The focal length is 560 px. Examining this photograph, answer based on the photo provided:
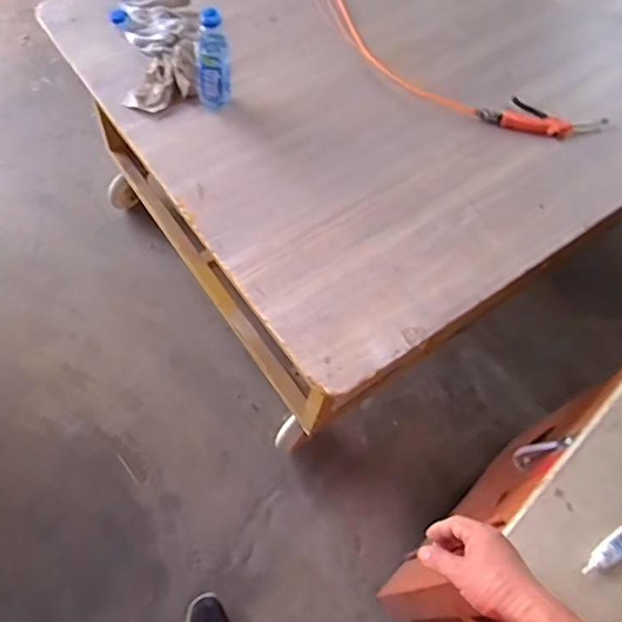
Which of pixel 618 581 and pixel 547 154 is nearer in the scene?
pixel 618 581

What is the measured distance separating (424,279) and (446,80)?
744mm

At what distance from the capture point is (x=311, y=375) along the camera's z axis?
3.034ft

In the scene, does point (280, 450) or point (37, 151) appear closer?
point (280, 450)

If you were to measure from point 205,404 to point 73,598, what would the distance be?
574mm

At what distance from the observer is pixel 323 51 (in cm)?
137.2

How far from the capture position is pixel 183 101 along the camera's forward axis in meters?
1.215

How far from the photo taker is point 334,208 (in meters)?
1.082

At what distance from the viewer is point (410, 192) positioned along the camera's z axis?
1.106m

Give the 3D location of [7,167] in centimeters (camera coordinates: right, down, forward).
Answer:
(-113.4, -53.5, 198.9)

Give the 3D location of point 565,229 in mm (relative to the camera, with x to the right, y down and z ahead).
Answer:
(493, -161, 1131)

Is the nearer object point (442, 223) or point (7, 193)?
point (442, 223)

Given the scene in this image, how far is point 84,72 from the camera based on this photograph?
49.15 inches

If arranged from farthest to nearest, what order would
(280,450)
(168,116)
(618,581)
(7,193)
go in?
(7,193)
(280,450)
(168,116)
(618,581)

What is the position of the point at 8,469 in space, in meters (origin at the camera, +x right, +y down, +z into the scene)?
(-0.825, 0.433, 1.509)

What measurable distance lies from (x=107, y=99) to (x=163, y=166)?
0.841ft

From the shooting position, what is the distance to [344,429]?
170.3 cm

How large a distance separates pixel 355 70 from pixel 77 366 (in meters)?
1.148

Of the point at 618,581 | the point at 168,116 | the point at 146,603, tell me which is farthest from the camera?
the point at 146,603

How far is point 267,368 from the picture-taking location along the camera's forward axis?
144.7 centimetres

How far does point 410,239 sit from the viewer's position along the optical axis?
109.3 centimetres

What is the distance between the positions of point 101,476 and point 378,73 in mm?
1261

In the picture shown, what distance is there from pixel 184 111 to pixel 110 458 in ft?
3.101
